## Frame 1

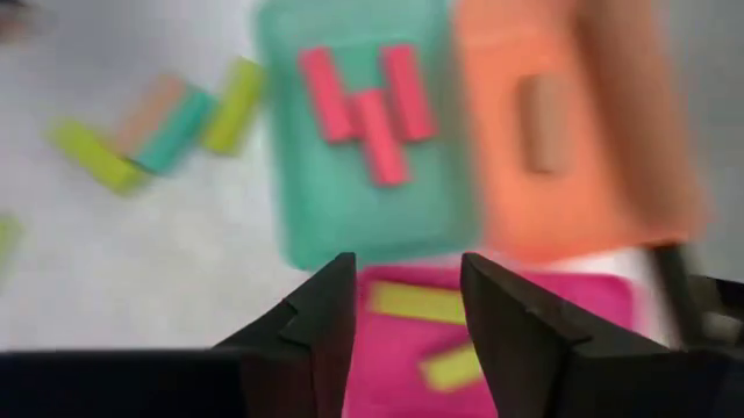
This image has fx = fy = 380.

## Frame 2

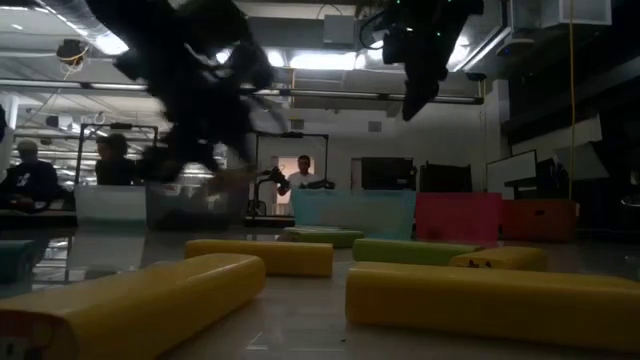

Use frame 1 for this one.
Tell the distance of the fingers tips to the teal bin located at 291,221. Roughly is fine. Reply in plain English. I estimate 19 cm.
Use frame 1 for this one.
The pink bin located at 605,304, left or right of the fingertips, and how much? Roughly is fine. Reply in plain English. My estimate is 15 cm to the right.
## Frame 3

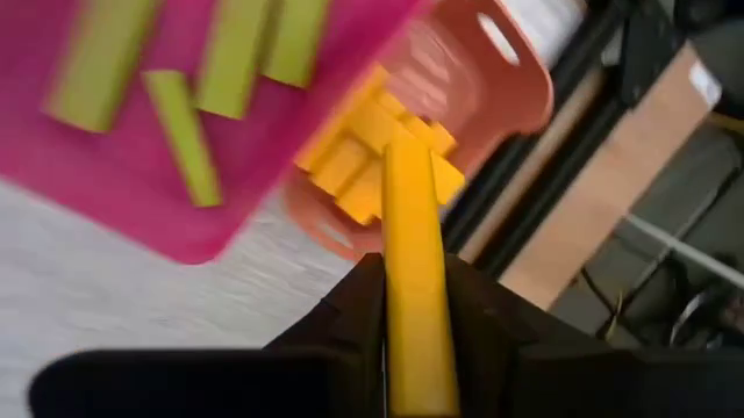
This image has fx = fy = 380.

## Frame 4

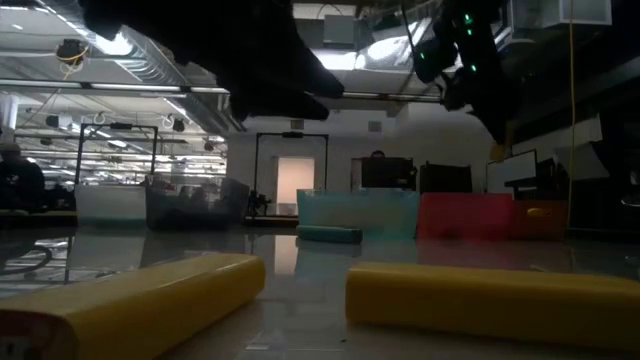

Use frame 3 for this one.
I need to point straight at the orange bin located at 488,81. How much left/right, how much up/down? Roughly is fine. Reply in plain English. 7 cm to the right and 5 cm up in the gripper's frame.
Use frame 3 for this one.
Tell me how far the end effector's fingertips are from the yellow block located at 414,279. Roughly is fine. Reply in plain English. About 3 cm.
